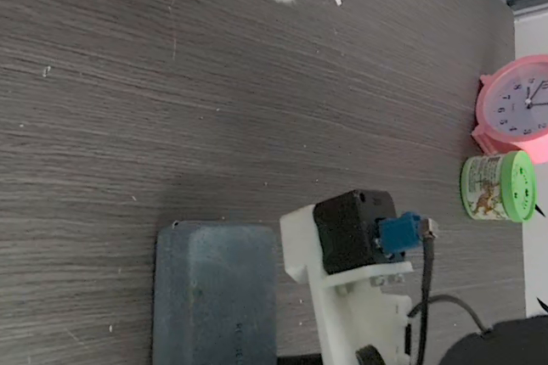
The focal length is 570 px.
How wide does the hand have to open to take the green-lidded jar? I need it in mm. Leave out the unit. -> 74
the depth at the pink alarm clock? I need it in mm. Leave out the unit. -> 595
